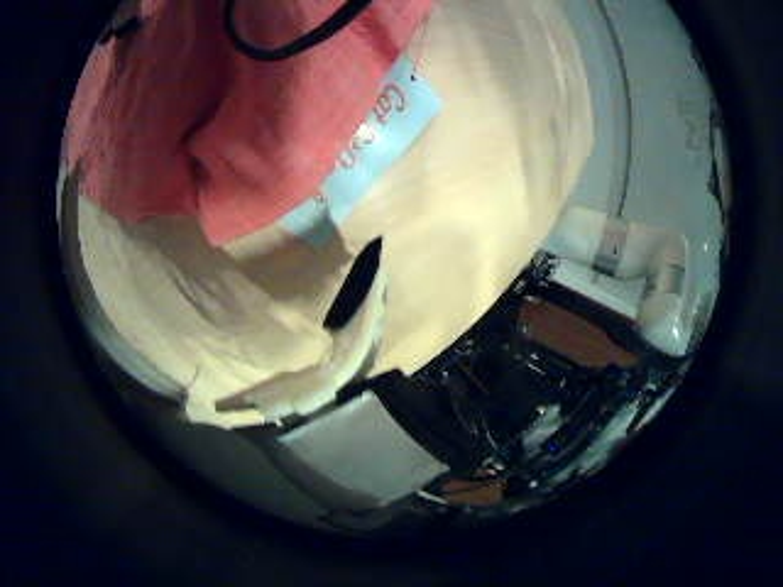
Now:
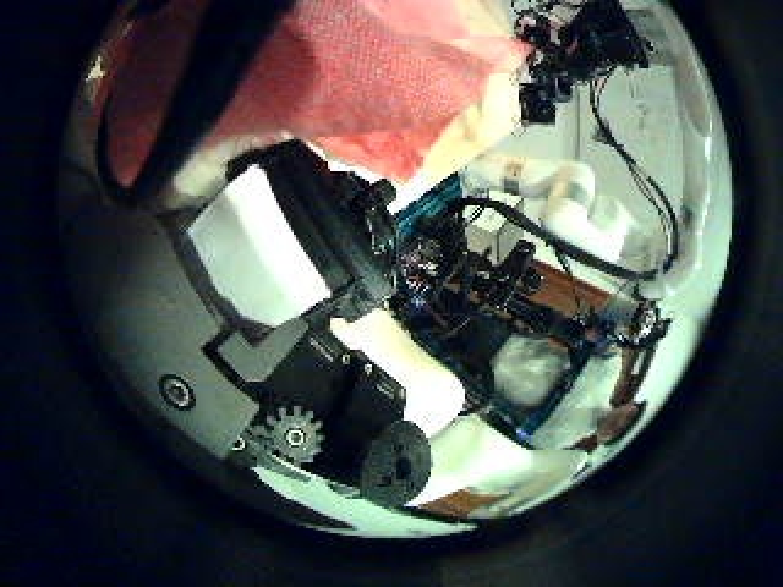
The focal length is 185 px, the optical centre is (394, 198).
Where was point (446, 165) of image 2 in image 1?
[529, 249]
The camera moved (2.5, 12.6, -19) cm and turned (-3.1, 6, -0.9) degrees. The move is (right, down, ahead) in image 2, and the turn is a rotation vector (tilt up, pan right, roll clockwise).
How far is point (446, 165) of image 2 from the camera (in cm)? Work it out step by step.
Match in image 1: (529, 249)
Lens distortion: too large to triangulate
Depth by eye ~ 39.4 cm
